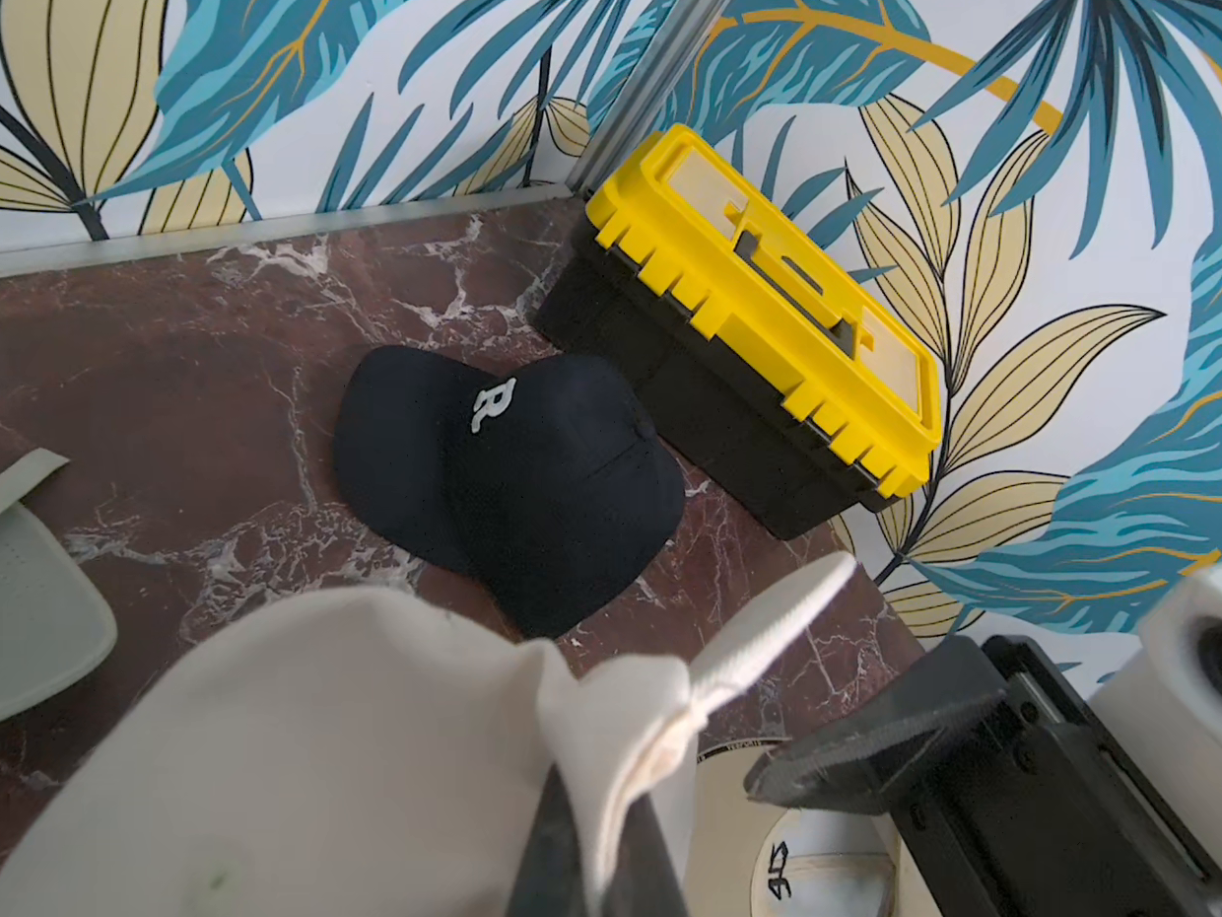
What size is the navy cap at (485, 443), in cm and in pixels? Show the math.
True size ≈ 24.2 cm
Endpoints: (363, 359), (653, 558)
Size in pixels = sqrt((653 - 363)^2 + (558 - 359)^2) = 352 px
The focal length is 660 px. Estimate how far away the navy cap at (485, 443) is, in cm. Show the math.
Depth = focal length * true size / size in pixels = 660 * 24.2 / 352 = 45.4 cm
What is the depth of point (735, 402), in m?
0.582
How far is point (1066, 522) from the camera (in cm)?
64.4
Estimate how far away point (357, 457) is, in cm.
44.1
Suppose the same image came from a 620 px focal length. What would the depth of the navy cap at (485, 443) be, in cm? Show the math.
Depth = focal length * true size / size in pixels = 620 * 24.2 / 352 = 42.6 cm
